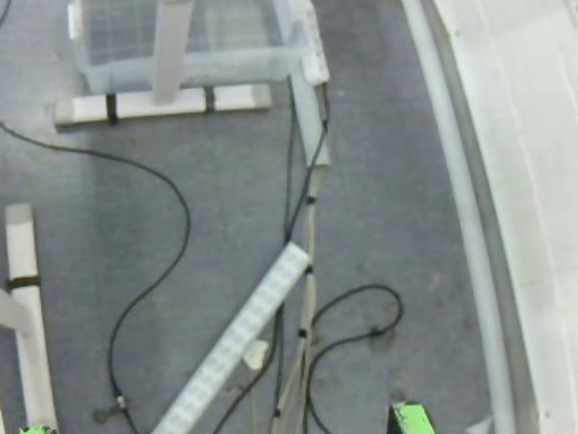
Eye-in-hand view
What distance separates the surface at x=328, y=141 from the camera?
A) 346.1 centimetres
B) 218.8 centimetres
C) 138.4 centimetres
C

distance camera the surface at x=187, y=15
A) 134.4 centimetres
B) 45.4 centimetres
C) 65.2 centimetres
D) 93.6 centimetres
D

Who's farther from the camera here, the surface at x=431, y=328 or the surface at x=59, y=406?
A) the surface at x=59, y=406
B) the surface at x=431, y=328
B

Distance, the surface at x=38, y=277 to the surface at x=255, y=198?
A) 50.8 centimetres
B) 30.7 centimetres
A

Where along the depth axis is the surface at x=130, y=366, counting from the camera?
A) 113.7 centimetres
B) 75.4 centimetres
A

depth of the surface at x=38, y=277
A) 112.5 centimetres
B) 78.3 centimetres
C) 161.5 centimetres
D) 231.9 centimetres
A

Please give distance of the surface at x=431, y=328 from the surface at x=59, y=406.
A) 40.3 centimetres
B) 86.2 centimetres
B

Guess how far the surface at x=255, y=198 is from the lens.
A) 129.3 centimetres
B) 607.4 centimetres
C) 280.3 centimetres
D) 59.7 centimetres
A

